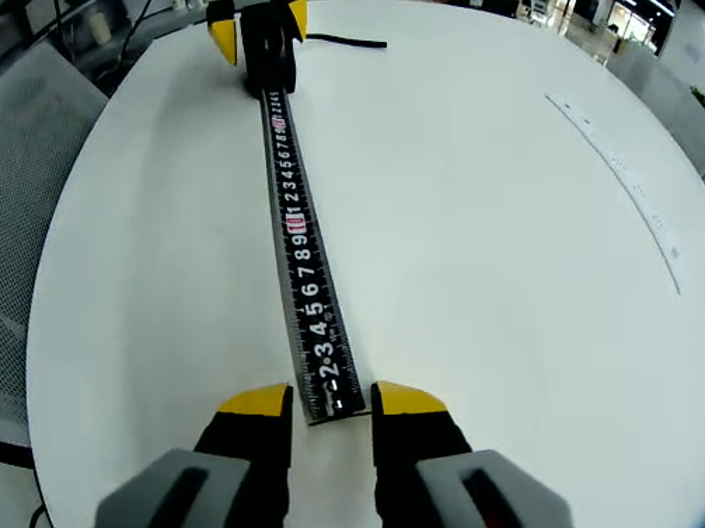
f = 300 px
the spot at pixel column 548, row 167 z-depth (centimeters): 21.2
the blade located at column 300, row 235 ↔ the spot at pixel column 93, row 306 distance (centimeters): 14.9
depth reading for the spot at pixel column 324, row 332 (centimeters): 13.2
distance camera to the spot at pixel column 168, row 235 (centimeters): 16.4
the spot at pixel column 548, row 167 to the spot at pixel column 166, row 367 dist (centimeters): 31.8
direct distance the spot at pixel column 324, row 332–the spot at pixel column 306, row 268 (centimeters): 3.5
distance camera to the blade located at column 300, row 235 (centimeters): 15.6
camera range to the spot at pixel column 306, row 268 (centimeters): 14.7
